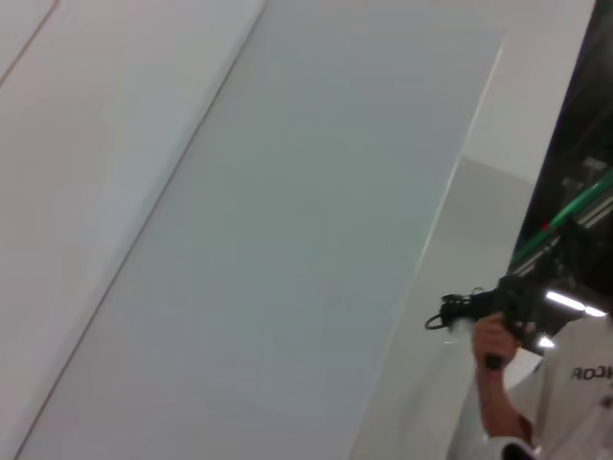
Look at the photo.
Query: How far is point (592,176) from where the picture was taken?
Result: That's 3994 mm.
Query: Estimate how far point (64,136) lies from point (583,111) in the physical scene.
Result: Close to 3794 mm.
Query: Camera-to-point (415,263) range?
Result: Roughly 841 mm from the viewpoint.
